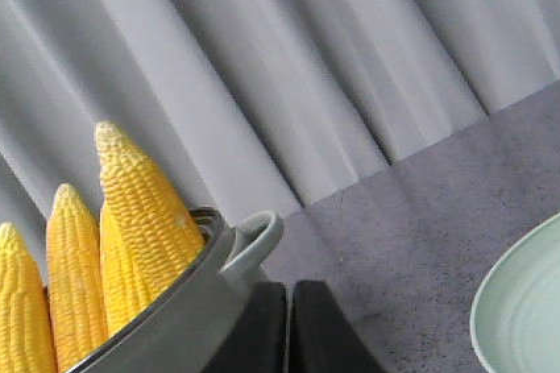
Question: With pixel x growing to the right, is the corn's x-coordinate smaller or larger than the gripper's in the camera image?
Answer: Smaller

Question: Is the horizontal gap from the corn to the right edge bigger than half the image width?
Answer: Yes

